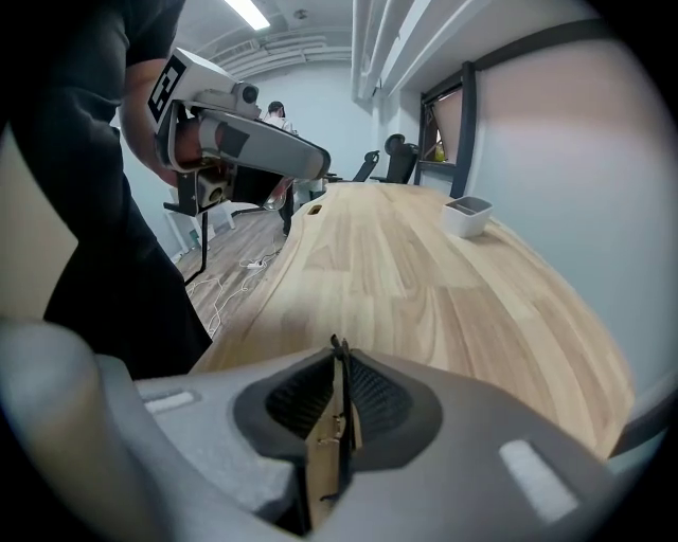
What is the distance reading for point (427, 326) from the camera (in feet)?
0.552

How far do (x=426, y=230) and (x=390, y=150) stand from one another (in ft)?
3.594

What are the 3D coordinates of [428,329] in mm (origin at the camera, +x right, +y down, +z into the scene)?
(102, 69, 165)

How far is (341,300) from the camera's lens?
8.19 inches

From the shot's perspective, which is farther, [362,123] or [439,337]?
[362,123]

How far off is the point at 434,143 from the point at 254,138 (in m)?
2.585

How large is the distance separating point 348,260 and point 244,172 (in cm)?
20.2

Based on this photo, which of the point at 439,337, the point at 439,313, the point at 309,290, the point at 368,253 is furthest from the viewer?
the point at 368,253

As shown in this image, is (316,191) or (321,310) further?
(316,191)

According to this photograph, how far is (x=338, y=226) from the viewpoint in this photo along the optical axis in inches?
16.15

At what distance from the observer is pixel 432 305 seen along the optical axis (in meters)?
0.192

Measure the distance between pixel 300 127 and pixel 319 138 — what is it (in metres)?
0.434

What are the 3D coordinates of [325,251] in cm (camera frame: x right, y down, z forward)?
(-2.7, -3.7, 30.7)

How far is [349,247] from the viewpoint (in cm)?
31.9

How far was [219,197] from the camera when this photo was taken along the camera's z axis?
13.7 cm

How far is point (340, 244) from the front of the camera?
12.95 inches

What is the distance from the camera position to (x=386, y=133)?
7.180 feet

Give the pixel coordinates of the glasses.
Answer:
[339,414]
